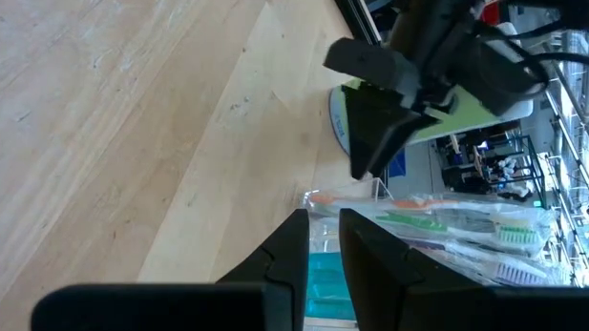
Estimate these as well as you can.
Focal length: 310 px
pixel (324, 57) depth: 43.3 cm.
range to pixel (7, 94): 13.2 cm.
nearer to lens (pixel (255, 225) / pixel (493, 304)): Pixel (493, 304).
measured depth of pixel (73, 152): 14.8 cm.
